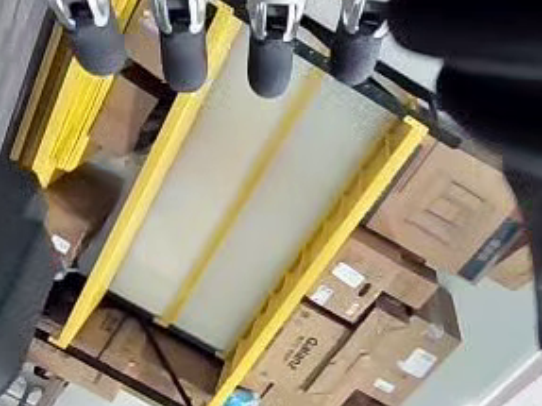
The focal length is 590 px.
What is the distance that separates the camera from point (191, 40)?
17.8cm

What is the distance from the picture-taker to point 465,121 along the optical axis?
81mm

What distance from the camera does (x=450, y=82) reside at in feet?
0.26

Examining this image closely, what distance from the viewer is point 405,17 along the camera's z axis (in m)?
0.07

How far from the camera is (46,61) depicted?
2117mm

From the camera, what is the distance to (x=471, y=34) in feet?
0.21
